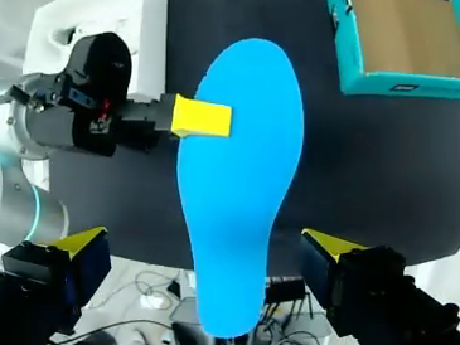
How wide is the insole at (240, 183), so I know how far to open the claw? Tell me briefly.

Side to side, the width of the insole at (240, 183) is about 7.9 cm.

How far would I have to move to get from the insole at (240, 183) to the shoebox at (412, 25) in a straight line? Tell me briefly.

distance from the insole at (240, 183) to the shoebox at (412, 25) is roughly 63.7 cm

How far away does the shoebox at (412, 25) sit from the point where this was shot? Tell me briefly.

Measured from the camera, the shoebox at (412, 25) is 46.2 cm away.

